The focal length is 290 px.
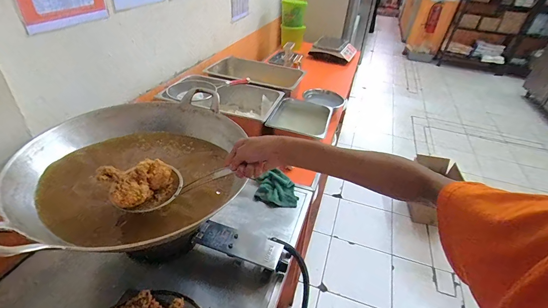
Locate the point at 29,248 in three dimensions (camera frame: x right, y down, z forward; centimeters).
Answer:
(-38.6, 14.9, 46.2)

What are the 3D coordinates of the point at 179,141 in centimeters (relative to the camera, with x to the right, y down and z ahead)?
(-29.2, -4.0, 90.4)

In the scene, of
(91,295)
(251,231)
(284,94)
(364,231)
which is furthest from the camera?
(364,231)

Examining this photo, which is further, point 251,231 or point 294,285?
point 294,285

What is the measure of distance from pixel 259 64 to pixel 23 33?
3.768 feet

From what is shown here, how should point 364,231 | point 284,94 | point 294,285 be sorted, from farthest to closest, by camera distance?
point 364,231 > point 294,285 > point 284,94

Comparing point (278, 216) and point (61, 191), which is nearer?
point (61, 191)

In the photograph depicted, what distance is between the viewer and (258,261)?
770 mm

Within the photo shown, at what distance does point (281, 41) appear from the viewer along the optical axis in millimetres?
2509

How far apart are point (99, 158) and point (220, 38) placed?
51.89 inches

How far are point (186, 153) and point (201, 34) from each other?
1046mm

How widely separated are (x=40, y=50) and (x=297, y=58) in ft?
4.778

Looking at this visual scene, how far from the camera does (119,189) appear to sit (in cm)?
58.1

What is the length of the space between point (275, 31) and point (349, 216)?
5.221 feet

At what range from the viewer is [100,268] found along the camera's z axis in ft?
2.596

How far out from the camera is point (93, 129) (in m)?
0.849

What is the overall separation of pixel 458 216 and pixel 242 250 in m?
0.553

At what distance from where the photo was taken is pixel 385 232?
186.8 centimetres

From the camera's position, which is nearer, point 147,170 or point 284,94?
point 147,170

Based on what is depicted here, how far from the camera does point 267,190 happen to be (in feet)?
3.441

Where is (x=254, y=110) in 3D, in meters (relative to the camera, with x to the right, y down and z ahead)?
(-0.105, -0.232, 1.545)

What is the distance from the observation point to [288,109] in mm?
1498

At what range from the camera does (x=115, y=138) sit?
84.9 centimetres
